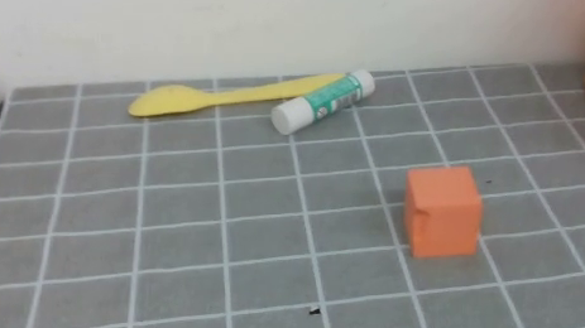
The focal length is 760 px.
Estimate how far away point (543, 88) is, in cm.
58.5
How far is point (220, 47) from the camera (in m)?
0.582
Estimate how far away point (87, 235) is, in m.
0.453
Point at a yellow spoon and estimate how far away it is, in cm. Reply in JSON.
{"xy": [176, 97], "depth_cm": 56.1}
